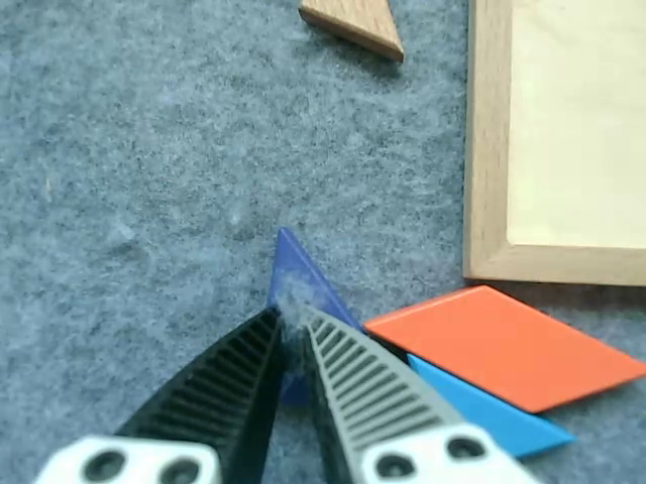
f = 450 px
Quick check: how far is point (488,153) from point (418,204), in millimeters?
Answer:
About 23 millimeters apart.
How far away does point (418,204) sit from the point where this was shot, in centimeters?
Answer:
About 13.1 centimeters from the camera.
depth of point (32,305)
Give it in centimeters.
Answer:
Point (32,305) sits about 13.7 centimeters away.
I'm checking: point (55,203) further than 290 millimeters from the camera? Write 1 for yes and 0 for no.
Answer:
0
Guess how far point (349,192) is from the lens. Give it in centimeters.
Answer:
Looks like 13.2 centimeters.
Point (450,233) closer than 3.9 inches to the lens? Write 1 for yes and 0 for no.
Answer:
0
